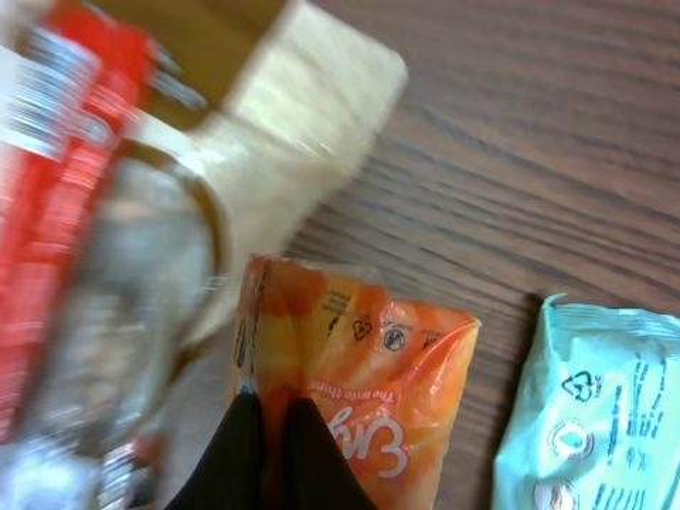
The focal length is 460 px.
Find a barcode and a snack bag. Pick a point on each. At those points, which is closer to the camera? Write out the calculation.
Barcode: at (60, 70), depth ~ 12.8 cm
Snack bag: at (339, 346), depth ~ 9.4 cm
Depths: 9.4 < 12.8
Closer: snack bag
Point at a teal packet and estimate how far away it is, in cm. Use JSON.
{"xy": [619, 444], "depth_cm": 13.3}
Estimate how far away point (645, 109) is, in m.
0.151
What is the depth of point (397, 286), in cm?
15.8
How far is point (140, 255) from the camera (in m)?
0.139
